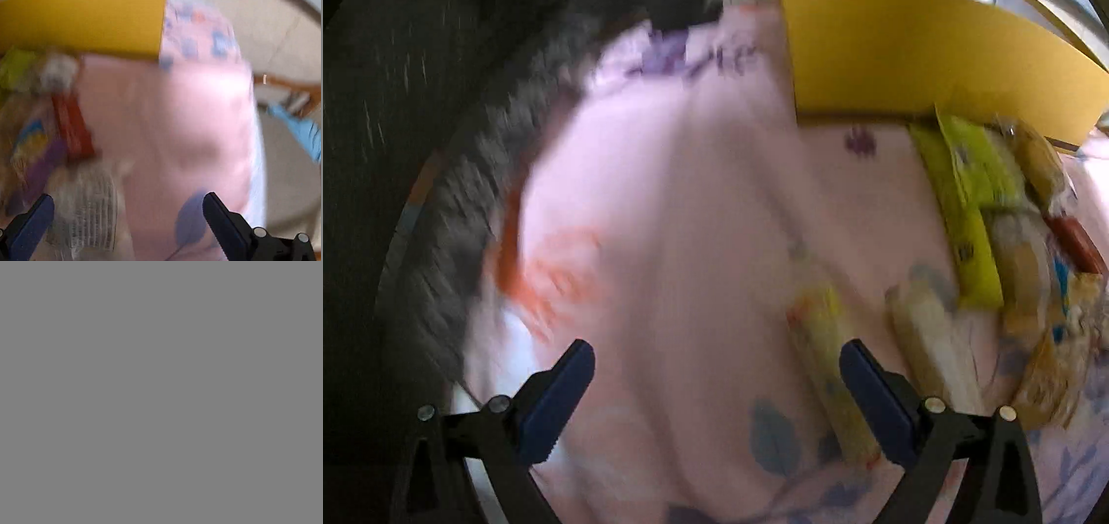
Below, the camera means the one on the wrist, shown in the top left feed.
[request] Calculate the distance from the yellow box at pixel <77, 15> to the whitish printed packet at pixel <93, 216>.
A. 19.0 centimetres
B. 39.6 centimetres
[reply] A
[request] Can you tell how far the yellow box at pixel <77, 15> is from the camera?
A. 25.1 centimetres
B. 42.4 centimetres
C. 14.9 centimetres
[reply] C
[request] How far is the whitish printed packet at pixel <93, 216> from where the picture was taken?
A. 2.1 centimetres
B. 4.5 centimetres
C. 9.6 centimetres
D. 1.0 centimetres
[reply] C
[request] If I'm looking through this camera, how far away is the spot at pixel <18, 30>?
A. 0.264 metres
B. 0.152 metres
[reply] B
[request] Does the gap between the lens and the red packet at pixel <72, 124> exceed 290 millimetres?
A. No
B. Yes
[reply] A
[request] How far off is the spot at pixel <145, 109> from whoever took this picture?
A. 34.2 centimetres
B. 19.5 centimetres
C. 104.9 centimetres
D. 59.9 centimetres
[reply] B
